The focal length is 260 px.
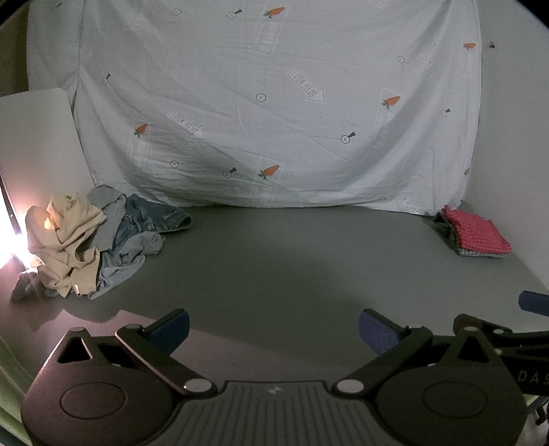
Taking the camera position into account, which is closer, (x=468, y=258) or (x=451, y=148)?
(x=468, y=258)

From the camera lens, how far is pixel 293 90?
0.744m

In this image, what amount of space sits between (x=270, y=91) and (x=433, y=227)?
0.756 meters

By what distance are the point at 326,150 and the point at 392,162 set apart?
0.259 metres

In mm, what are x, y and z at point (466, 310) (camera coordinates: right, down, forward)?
(462, 198, 457)

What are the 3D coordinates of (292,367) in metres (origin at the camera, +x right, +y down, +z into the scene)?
(0.029, 0.235, 0.370)

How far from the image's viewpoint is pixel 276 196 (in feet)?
2.892

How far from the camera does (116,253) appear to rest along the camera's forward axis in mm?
587

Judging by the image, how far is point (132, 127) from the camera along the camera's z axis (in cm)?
77.6

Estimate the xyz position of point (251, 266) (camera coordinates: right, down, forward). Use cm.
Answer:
(-5.6, 10.5, 61.6)

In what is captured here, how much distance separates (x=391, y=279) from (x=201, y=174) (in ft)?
2.214

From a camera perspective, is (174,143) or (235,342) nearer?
(235,342)

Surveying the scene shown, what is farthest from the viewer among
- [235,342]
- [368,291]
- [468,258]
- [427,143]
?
[427,143]

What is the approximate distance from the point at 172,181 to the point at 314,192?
0.506 m

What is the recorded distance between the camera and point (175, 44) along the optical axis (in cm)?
65.6

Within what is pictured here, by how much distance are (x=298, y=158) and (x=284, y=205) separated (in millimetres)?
179

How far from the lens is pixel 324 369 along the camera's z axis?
365 mm

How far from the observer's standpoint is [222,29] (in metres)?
0.645

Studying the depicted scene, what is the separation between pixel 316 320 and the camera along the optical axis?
464 mm

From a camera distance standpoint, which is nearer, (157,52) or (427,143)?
(157,52)

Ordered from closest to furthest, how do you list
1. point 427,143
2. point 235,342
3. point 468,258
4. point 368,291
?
1. point 235,342
2. point 368,291
3. point 468,258
4. point 427,143

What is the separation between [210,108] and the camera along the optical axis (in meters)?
0.757

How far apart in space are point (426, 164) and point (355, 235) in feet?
1.482
